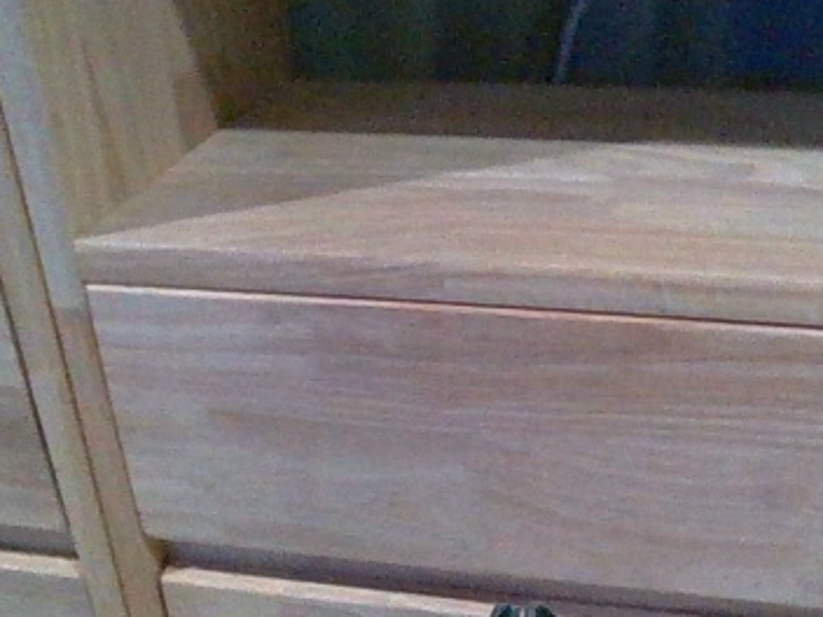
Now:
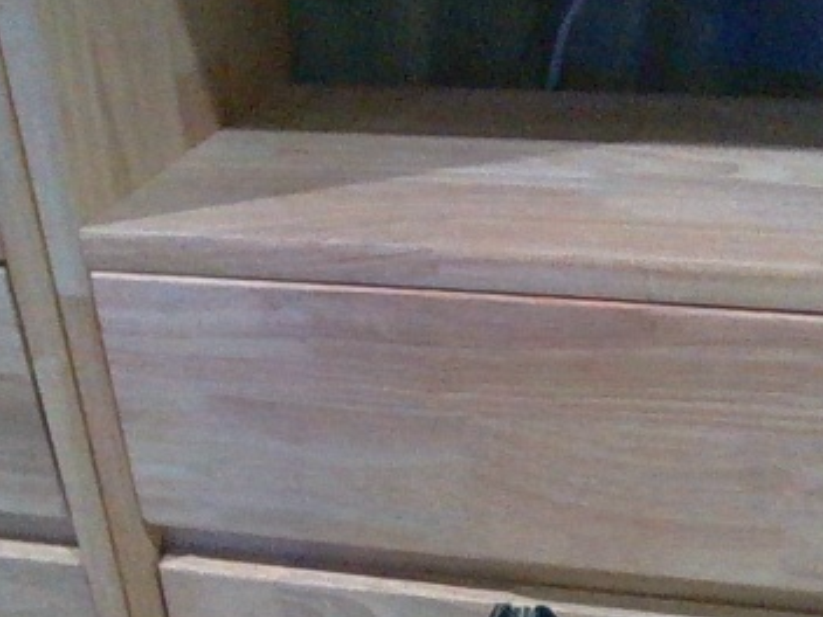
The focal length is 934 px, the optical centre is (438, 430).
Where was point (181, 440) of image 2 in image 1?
[181, 454]
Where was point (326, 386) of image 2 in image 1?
[329, 401]
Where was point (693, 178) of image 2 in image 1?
[707, 182]
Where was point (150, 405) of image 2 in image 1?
[149, 419]
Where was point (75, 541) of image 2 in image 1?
[75, 553]
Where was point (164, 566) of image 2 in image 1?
[166, 579]
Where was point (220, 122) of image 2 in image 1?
[219, 121]
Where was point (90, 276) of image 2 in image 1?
[85, 289]
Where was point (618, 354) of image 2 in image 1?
[630, 369]
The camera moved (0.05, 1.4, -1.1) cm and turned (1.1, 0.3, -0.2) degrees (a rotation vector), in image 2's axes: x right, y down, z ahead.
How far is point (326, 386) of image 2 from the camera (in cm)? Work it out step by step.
In image 1: (329, 401)
Lens distortion: small
Without the rotation = (329, 401) rotated by (-1.1, -0.3, 0.2) degrees = (324, 419)
Shift in y = 419 − 386 = 33 px
Pixels from centre = 419 − 430 = -11 px
Depth = (focal length × move down − pixels from centre × move ahead) ÷ shift = (934 × 1.4 − (-11) × (-1.1)) ÷ 33 = (1307.6 − 12.1) ÷ 33 = 1295.5 ÷ 33 = 39.3 cm
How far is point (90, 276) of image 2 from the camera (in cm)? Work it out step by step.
In image 1: (85, 289)
Lens distortion: small
Without the rotation = (85, 289) rotated by (-1.1, -0.3, 0.2) degrees = (81, 306)
Shift in y = 306 − 276 = 30 px
Pixels from centre = 306 − 430 = -124 px
Depth = (focal length × move down − pixels from centre × move ahead) ÷ shift = (934 × 1.4 − (-124) × (-1.1)) ÷ 30 = (1307.6 − 136.4) ÷ 30 = 1171.2 ÷ 30 = 39.0 cm
